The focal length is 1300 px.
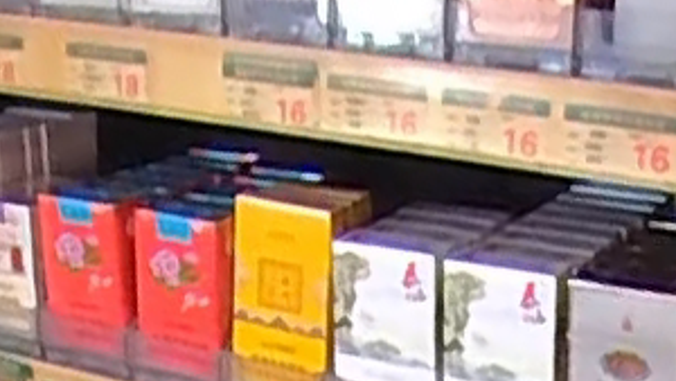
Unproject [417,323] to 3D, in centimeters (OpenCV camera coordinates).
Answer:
(3.7, 6.2, 60.5)

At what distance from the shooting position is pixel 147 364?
699 mm

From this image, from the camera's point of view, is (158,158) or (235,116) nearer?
(235,116)

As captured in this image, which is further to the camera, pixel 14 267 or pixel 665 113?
pixel 14 267

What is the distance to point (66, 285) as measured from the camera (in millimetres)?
716

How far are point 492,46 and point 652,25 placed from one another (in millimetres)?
71

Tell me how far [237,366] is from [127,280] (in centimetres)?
8.1

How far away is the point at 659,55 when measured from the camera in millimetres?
534

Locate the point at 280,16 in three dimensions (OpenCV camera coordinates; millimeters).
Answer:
(-27, -83, 619)

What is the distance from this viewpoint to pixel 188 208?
0.683m

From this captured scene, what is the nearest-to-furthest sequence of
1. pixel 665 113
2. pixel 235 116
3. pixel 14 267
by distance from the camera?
pixel 665 113 < pixel 235 116 < pixel 14 267

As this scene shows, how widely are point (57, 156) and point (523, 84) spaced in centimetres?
36.0

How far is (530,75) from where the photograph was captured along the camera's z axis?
1.819 ft

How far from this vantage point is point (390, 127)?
58.8 centimetres

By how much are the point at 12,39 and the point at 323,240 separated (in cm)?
20.1

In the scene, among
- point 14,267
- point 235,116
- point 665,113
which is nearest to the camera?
point 665,113

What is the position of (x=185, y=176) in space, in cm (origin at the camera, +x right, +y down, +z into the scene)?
(-8.8, -0.8, 76.0)

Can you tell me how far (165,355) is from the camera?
0.690m

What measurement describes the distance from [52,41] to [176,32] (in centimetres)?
7.3

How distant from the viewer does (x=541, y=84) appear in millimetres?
551

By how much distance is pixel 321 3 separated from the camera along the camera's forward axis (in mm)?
609

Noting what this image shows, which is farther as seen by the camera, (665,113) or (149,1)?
(149,1)

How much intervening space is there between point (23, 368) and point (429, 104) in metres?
0.305
